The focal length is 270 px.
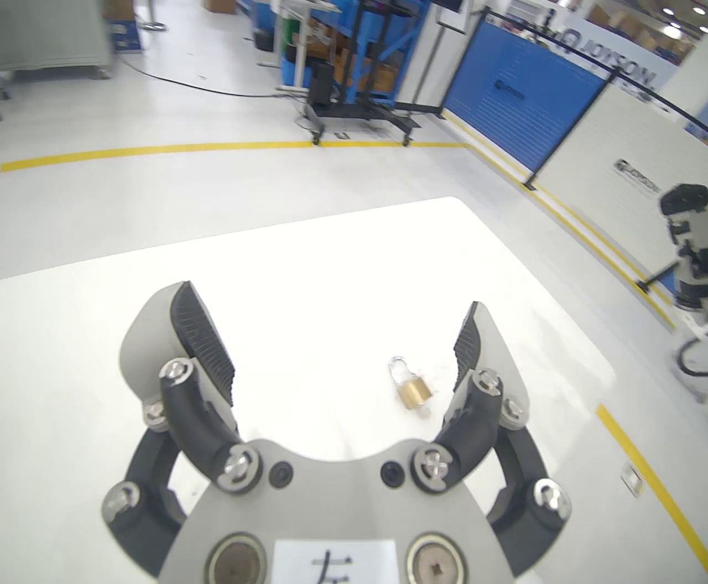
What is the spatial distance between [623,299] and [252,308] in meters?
3.074

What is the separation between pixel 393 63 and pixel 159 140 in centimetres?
211.1

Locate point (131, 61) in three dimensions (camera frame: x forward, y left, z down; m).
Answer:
(2.201, 1.961, -2.129)

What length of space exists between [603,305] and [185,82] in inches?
156.19

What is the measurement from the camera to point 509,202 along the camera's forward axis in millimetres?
2486

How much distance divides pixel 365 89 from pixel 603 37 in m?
2.203

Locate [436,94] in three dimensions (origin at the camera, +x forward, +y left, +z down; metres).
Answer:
(2.943, -1.062, -2.287)

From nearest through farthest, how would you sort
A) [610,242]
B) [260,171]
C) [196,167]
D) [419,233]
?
[419,233] → [196,167] → [260,171] → [610,242]

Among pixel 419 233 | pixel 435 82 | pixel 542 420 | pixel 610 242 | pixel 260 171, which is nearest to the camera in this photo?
pixel 542 420

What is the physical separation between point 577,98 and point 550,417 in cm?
325.2

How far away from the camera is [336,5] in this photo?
2.030 m

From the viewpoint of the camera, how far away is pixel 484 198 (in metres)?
2.401

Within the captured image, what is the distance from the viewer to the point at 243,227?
144.7cm

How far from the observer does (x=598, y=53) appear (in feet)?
6.743

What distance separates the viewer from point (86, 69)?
77.00 inches

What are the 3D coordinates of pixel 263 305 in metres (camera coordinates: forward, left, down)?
(0.408, 0.126, 0.020)

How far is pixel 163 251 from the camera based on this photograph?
1.349 feet

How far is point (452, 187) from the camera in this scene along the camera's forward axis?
2.345 meters

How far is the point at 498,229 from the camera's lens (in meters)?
2.161

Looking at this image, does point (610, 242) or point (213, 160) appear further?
point (610, 242)

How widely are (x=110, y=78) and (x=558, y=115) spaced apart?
4036mm

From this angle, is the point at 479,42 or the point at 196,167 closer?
the point at 196,167

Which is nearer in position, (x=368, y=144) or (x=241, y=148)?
(x=241, y=148)
